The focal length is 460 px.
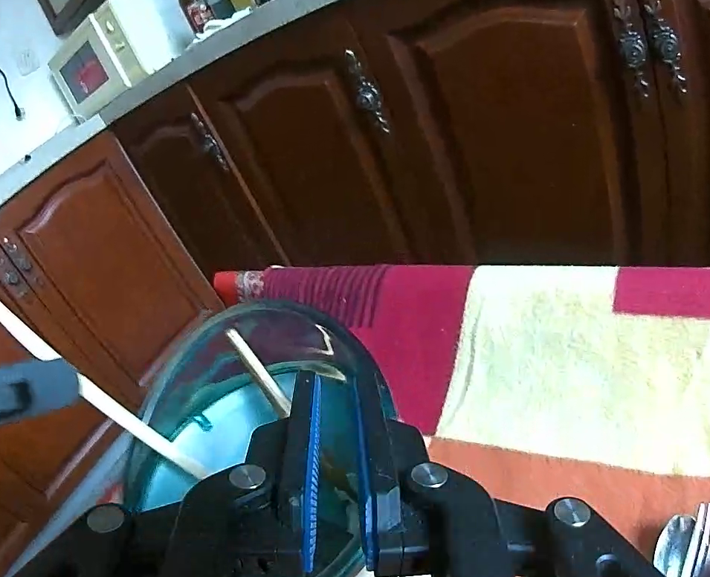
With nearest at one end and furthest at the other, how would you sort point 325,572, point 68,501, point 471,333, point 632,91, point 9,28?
point 325,572 → point 471,333 → point 632,91 → point 68,501 → point 9,28

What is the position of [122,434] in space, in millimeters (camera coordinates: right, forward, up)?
(-649, 1131, -420)

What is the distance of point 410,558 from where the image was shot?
68 mm

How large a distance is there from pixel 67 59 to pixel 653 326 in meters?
1.664

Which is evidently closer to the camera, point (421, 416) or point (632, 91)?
point (421, 416)

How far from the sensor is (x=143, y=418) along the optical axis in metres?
0.180

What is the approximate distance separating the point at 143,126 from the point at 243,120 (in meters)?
0.336

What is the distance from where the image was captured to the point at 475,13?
1.636 ft

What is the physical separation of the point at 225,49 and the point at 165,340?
851mm

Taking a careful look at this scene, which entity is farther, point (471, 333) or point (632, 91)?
point (632, 91)

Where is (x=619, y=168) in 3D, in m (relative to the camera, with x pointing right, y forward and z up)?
(0.370, 0.546, 0.161)

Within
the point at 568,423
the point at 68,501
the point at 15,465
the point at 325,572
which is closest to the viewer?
the point at 325,572

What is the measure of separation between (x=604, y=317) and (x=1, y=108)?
177.1cm

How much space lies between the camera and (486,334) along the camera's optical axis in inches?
10.66

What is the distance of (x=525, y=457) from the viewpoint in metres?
0.232

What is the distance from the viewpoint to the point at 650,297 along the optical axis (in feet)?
0.711

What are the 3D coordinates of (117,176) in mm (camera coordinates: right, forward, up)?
(-625, 1073, 294)

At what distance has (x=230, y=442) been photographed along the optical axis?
200 millimetres

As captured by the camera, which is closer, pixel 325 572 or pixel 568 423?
pixel 325 572

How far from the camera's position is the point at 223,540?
63 millimetres

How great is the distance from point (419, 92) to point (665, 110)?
353 mm

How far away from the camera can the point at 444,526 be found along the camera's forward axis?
70 millimetres

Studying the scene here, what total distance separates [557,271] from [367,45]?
495 millimetres
